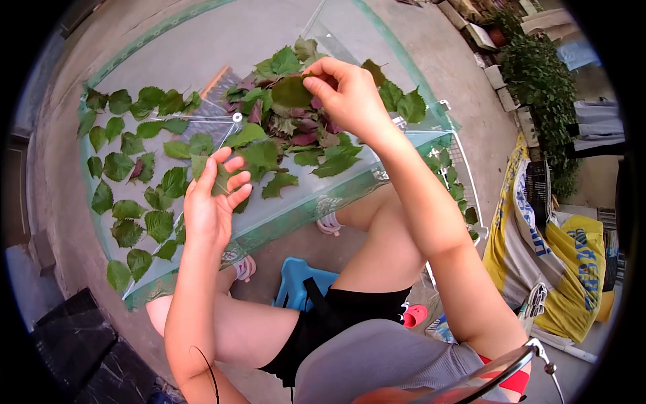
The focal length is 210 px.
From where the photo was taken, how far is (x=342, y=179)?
29.5 centimetres

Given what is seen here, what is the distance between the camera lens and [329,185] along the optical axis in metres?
0.296

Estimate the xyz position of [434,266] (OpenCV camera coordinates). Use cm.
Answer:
(18.5, 9.7, 28.3)

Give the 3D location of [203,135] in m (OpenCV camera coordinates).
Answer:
(-0.284, -0.174, 0.430)

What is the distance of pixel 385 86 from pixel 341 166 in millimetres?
218

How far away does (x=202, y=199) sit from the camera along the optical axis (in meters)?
0.211

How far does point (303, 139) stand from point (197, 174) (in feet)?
0.781

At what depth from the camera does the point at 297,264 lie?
0.748m

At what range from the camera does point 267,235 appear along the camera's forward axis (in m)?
0.284

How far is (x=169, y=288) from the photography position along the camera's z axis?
24.6 cm

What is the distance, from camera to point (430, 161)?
0.638 m

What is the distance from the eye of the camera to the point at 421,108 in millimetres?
339

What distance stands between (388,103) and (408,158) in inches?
9.13

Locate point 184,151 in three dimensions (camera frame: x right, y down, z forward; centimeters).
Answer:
(-33.3, -13.4, 41.6)

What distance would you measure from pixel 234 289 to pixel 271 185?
0.591 meters

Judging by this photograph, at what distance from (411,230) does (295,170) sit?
225 millimetres

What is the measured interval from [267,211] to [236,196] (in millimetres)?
52

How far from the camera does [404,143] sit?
212 millimetres
